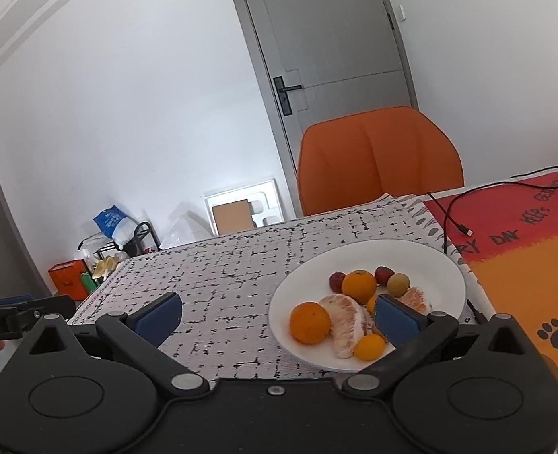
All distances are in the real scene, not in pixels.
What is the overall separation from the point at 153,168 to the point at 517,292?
198.9cm

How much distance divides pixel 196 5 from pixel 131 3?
0.485 metres

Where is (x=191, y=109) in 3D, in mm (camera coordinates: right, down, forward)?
(-529, -712, 1675)

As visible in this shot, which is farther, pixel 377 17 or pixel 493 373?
pixel 377 17

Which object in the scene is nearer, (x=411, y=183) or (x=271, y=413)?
(x=271, y=413)

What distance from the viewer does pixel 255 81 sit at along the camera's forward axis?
1589mm

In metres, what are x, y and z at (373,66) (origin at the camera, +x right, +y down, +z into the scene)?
(0.543, -0.920, 1.491)

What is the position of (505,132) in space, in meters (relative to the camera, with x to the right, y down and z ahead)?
(0.780, -0.321, 0.781)

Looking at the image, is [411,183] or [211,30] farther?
[211,30]

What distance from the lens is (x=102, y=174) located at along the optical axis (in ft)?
6.139

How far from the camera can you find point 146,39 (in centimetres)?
148.7

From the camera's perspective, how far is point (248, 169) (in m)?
1.808

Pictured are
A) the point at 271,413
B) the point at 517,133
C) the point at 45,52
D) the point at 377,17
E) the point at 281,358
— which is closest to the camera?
the point at 271,413

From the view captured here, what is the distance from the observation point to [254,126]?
1698mm

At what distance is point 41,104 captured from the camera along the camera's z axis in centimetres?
164.6

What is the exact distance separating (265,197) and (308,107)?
602 mm

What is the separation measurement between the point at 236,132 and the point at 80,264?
1.607 m

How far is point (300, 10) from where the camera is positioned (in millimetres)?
1387

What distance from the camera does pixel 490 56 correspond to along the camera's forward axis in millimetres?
691

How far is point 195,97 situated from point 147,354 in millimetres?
1836

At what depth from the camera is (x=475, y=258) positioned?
337mm

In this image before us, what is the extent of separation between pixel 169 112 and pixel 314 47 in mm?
952

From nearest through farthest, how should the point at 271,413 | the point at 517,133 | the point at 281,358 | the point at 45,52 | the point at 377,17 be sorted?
1. the point at 271,413
2. the point at 281,358
3. the point at 517,133
4. the point at 377,17
5. the point at 45,52
